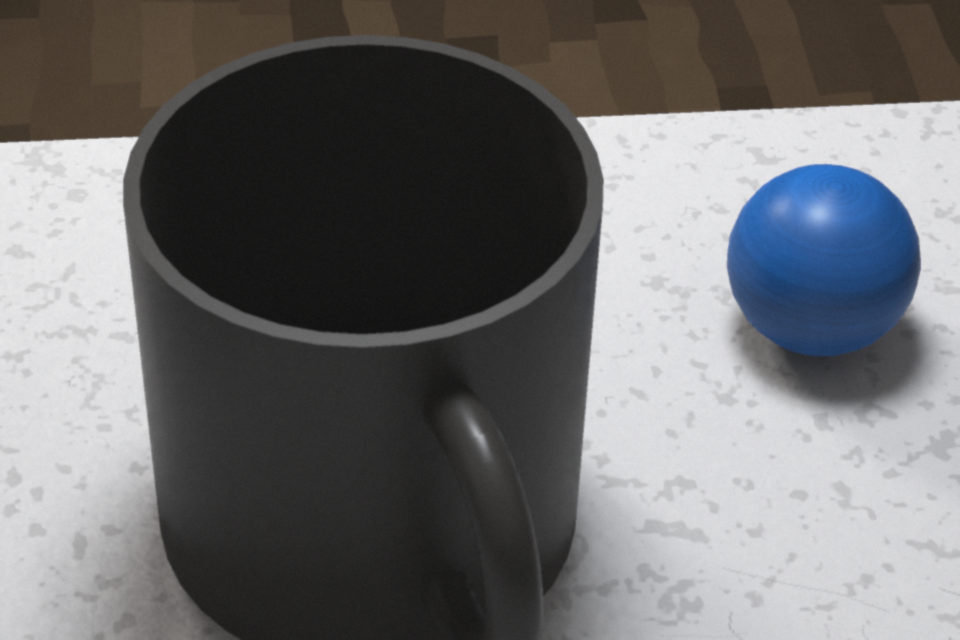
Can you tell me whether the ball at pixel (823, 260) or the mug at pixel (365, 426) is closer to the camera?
In this photo, of the ball at pixel (823, 260) and the mug at pixel (365, 426), the one closer to the camera is the mug.

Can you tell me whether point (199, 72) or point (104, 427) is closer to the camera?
In this photo, of point (199, 72) and point (104, 427), the one closer to the camera is point (104, 427).

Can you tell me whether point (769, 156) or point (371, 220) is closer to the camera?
In this photo, of point (769, 156) and point (371, 220), the one closer to the camera is point (371, 220).

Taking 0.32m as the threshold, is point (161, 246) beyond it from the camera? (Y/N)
Y.

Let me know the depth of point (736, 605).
In camera coordinates, point (736, 605) has a depth of 0.44m.

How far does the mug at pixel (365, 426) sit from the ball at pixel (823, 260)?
A string stretched from the ball at pixel (823, 260) to the mug at pixel (365, 426) would measure 0.13m.

